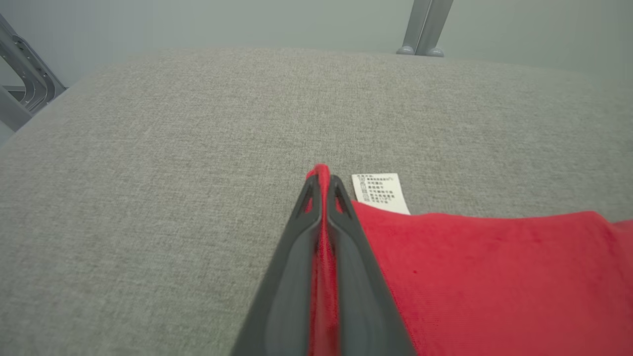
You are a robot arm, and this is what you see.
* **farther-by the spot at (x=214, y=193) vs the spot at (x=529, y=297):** 4 centimetres
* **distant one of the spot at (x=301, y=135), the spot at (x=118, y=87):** the spot at (x=118, y=87)
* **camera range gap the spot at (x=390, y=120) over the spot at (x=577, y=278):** 7 centimetres
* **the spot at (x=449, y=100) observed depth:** 18 centimetres
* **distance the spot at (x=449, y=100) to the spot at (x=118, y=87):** 28 centimetres
